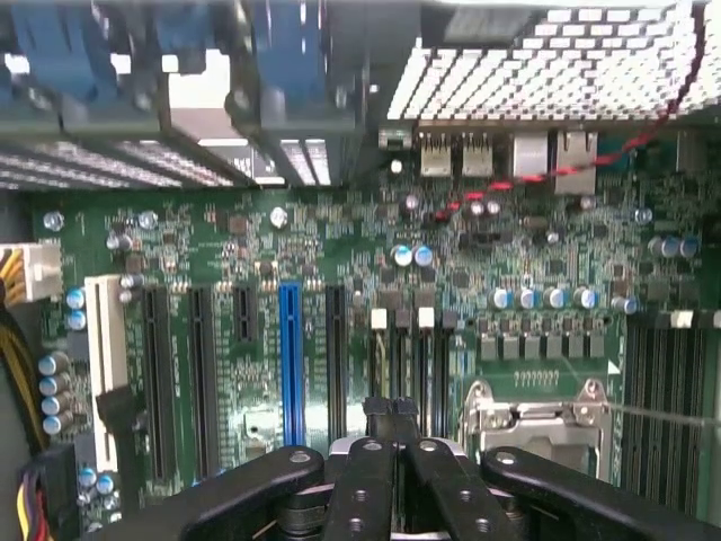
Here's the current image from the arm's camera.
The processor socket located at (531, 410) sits 0.211 m from the camera.
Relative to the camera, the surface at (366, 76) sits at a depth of 0.094 m.
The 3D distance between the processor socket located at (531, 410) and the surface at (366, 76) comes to 0.178 m.
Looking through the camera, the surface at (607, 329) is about 0.213 m away.
